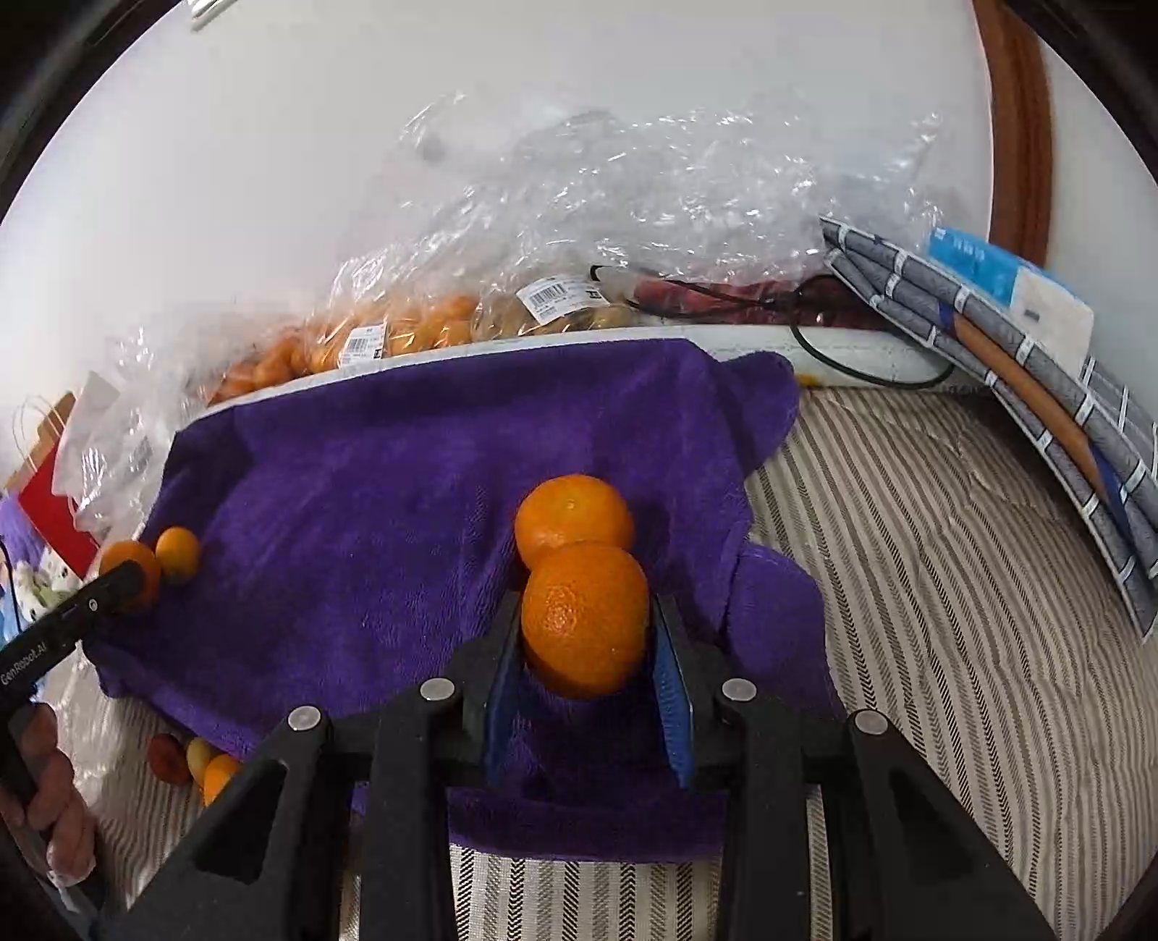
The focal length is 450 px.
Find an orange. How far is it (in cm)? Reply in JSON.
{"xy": [585, 599], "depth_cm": 9.9}
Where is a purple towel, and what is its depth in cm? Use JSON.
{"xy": [352, 514], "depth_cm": 19.9}
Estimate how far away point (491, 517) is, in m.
0.181
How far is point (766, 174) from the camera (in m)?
0.239
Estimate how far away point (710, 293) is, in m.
0.247
